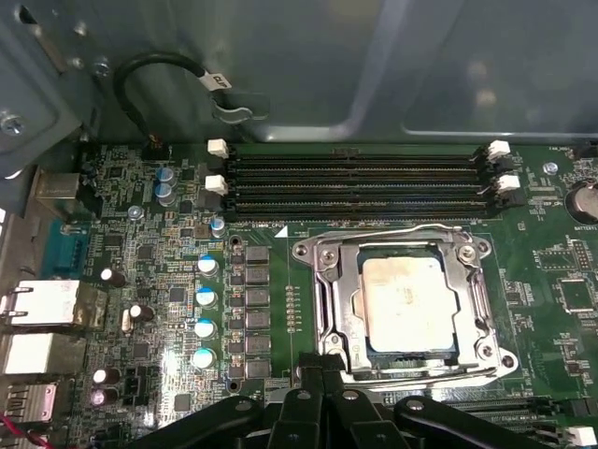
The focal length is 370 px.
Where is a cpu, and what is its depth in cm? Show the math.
Location: (408, 304)
Edge pixels: (352, 304), (456, 304)
Span in the image = 456 - 352 = 104 px
True span ~ 5.0 cm
Distance from the camera = focal length * true span / span in the image = 370 * 5.0 / 104 = 17.8 cm
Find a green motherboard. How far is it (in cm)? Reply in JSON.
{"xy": [168, 280], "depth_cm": 17.7}
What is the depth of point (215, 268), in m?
0.17
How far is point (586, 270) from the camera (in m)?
0.19
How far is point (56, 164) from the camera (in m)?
0.17
